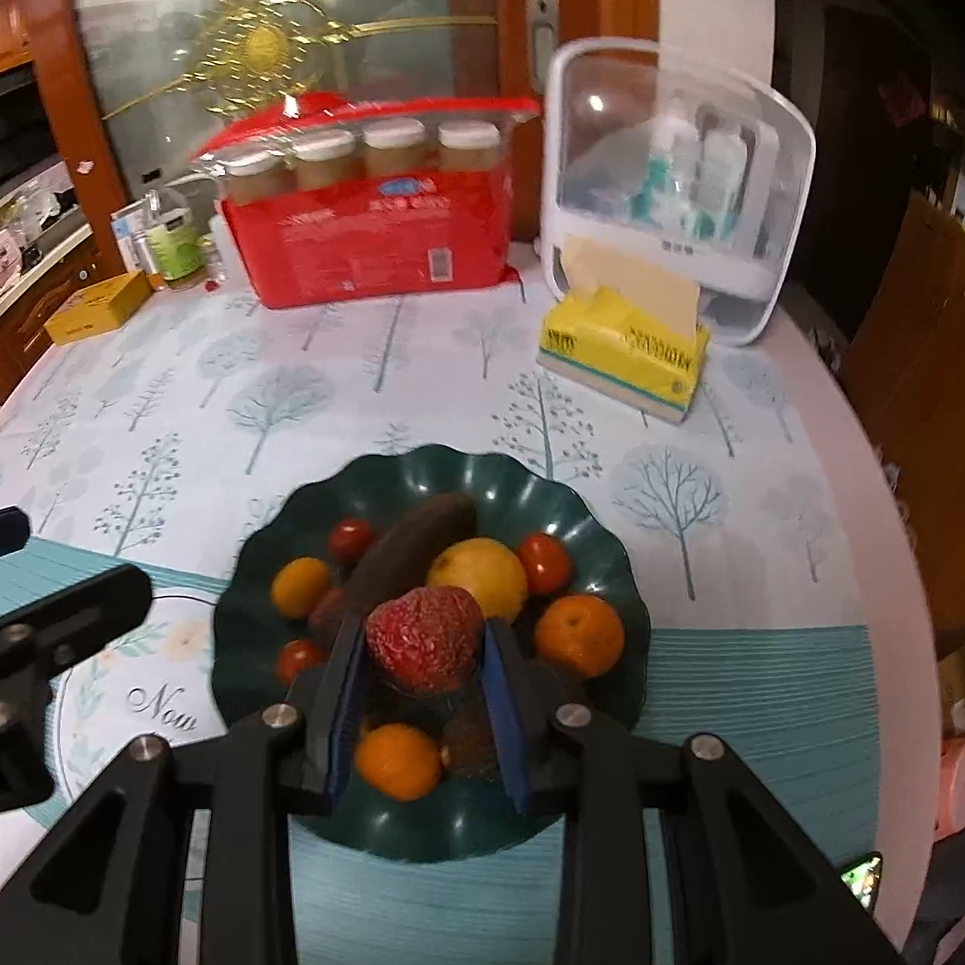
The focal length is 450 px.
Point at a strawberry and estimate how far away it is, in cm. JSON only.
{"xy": [423, 639], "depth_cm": 10.5}
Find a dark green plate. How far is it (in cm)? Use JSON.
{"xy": [423, 468], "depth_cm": 29.3}
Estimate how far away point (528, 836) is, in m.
0.17
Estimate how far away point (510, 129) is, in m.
0.31
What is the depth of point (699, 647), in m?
0.23
